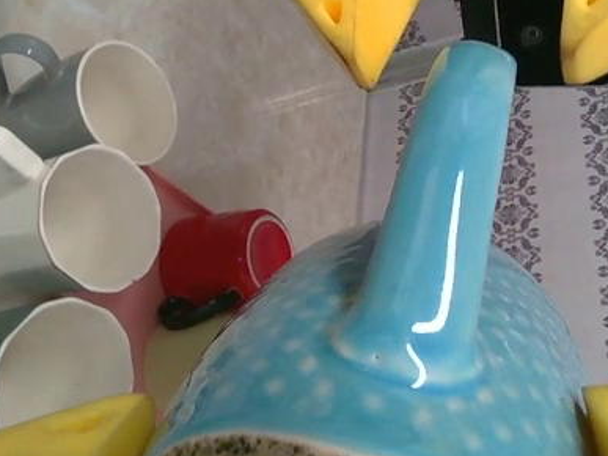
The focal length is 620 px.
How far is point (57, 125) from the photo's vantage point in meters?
0.381

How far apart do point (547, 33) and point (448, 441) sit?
0.606ft

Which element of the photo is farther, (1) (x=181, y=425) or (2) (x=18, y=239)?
(2) (x=18, y=239)

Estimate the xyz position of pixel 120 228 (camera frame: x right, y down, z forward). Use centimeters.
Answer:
(-11.4, 0.0, 39.3)

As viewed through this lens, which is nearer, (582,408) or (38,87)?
(582,408)

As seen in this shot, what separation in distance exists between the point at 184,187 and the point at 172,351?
0.155 meters

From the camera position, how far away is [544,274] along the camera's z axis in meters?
0.733

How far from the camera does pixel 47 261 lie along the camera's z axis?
12.89 inches

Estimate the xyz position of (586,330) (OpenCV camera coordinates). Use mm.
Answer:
(319, 116, 682)

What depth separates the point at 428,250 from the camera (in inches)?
3.09

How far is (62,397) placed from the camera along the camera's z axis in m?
0.358

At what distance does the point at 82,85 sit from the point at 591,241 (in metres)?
0.586

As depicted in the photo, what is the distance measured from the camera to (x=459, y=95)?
9.1 cm

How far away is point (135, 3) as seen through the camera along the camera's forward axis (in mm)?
555

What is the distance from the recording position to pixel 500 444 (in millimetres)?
69

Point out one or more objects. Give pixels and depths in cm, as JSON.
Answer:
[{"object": "dark green mug", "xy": [14, 364], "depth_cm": 34.9}, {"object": "grey-handled mug", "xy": [101, 96], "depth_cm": 43.4}, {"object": "white mug", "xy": [62, 217], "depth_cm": 38.7}]

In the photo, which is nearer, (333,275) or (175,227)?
(333,275)

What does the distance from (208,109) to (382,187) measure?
363 mm
